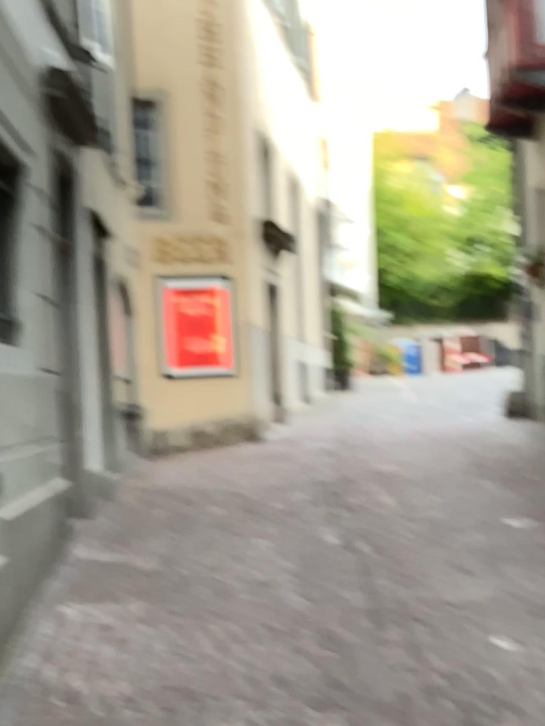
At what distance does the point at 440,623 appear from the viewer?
4671mm

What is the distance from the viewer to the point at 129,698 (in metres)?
3.83

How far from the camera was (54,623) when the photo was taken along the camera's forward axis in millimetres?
4797

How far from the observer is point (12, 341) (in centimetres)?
493

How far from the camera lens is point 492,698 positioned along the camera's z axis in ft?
12.2

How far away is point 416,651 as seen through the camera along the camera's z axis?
430 cm
